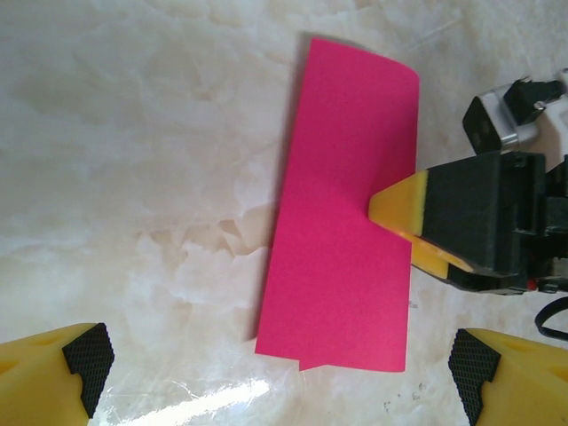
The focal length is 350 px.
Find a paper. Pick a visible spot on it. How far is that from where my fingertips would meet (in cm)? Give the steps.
Where the fingertips would meet: at (281, 343), depth ~ 9.4 cm
Paper: at (335, 302), depth ~ 21.2 cm
Ahead = object depth - fingertip depth = 21.2 - 9.4 = 11.8 cm
Right of the fingertips ~ 3.4 cm
Down from the fingertips ~ 1.8 cm
Total distance = sqrt(ahead**2 + right**2 + down**2) = sqrt(11.8**2 + 3.4**2 + 1.8**2) = 12.4 cm
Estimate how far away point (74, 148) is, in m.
0.149
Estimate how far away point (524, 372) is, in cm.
6.8
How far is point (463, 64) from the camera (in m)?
0.344
